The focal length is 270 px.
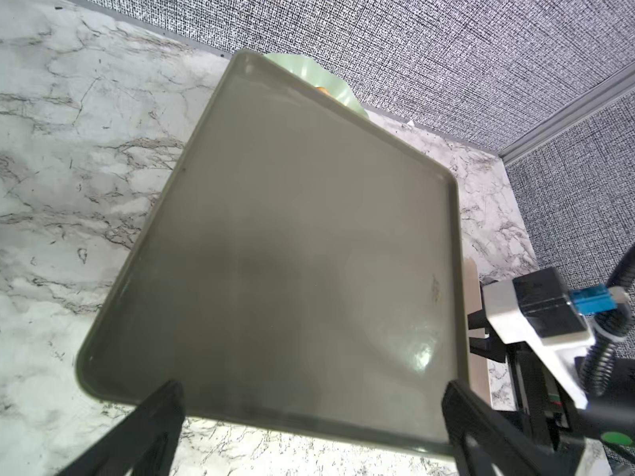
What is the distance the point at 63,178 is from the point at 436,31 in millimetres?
615

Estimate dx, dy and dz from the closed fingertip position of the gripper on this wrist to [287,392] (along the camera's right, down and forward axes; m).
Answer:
(-0.011, 0.021, 0.038)

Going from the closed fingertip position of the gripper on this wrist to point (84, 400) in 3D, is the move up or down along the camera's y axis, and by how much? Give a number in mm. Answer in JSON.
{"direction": "down", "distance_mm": 88}

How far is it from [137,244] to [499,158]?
91.2 centimetres

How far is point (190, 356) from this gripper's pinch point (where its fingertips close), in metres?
0.060

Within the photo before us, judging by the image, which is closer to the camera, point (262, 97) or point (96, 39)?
point (262, 97)

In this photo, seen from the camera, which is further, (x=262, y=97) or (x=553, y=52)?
(x=553, y=52)

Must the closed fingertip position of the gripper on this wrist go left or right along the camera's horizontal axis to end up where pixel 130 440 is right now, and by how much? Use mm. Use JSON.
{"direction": "left", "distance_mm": 45}

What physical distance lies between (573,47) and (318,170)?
0.704 m

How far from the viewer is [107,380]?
103 millimetres

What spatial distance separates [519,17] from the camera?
0.495m

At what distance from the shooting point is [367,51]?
0.513 meters

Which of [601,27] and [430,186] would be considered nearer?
[430,186]

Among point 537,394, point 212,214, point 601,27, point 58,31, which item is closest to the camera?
point 212,214

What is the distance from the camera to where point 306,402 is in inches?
5.30

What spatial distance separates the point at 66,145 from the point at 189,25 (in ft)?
0.890

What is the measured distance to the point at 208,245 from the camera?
13.4 cm

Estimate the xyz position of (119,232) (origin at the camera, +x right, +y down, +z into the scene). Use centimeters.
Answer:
(-22.2, -0.6, 28.8)

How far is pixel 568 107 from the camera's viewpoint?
0.690 m

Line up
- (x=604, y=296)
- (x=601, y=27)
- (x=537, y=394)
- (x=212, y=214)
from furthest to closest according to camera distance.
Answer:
(x=601, y=27) → (x=537, y=394) → (x=604, y=296) → (x=212, y=214)

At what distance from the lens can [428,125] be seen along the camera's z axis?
684 millimetres

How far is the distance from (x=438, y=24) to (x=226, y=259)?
0.575m

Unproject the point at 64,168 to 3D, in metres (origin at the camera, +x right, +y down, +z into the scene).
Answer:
(-0.281, -0.072, 0.283)

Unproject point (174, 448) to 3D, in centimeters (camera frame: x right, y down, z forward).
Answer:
(-4.9, 6.7, 8.8)

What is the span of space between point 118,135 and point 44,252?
0.152 metres

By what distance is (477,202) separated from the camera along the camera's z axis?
0.641 m

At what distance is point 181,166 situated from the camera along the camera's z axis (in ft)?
0.448
